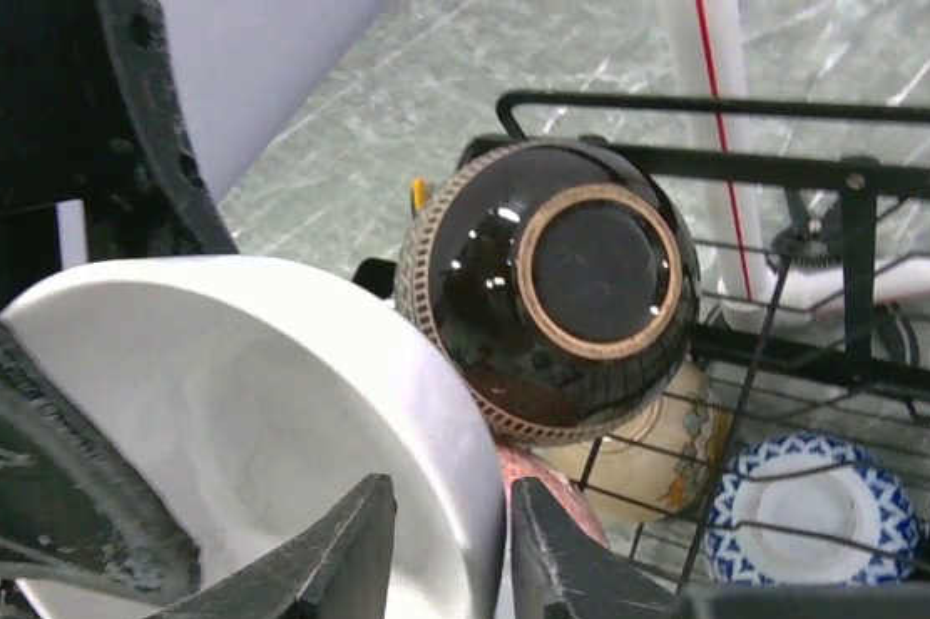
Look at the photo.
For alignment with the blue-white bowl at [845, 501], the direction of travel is right.
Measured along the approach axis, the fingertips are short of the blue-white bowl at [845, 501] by 11.0 centimeters.
